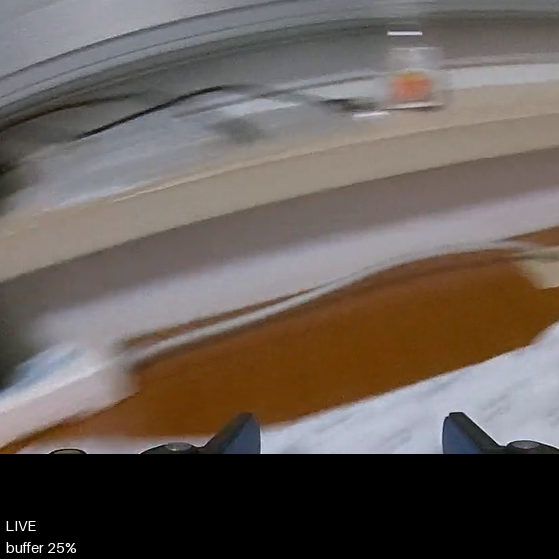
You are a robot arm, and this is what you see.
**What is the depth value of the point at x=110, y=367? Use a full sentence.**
In camera coordinates, the point at x=110, y=367 has a depth of 282 mm.

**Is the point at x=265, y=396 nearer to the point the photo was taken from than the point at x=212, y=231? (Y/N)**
Y

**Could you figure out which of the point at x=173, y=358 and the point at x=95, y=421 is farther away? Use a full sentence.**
Ranking the point at x=173, y=358 and the point at x=95, y=421 by depth, the farther comes out as the point at x=173, y=358.

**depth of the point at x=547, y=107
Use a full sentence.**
The distance from the camera to the point at x=547, y=107 is 333 mm.

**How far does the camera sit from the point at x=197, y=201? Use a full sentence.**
Along the camera's viewing axis, the point at x=197, y=201 is 291 mm out.

